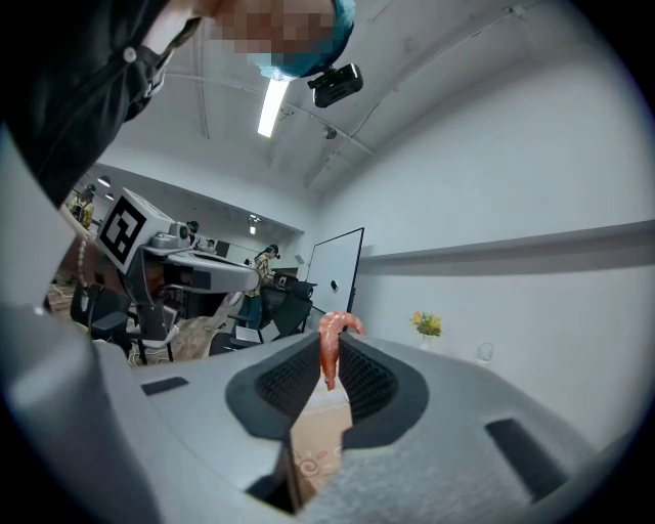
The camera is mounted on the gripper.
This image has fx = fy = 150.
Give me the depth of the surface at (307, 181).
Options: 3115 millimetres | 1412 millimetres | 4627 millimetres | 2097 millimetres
3115 millimetres
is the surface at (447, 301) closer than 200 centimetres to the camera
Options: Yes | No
Yes
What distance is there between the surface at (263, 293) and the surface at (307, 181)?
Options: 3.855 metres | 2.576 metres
2.576 metres
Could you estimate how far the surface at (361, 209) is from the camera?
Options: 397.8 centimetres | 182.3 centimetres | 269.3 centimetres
182.3 centimetres
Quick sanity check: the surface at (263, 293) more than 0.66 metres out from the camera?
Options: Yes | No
Yes
